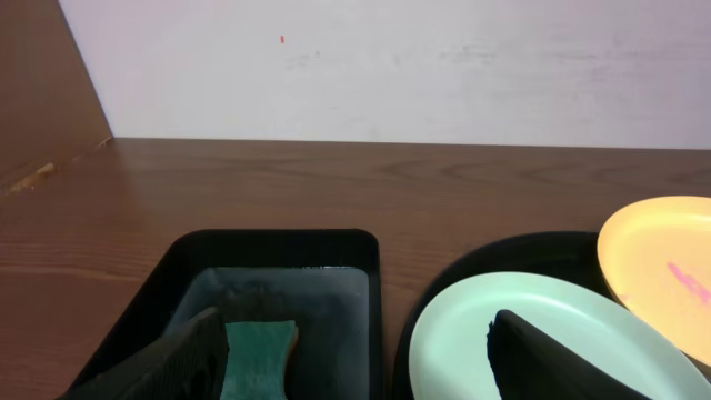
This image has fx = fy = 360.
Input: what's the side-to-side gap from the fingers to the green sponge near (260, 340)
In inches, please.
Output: 2.7 in left
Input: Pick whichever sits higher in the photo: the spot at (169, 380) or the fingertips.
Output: the fingertips
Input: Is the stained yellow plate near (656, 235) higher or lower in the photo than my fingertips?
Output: higher
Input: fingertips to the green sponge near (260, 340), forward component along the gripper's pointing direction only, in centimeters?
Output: 11.1 cm
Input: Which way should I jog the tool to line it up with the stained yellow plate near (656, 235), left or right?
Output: right
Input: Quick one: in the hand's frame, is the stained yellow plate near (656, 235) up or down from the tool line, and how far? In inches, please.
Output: 4.1 in down
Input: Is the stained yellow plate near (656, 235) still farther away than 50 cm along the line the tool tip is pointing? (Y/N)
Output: N
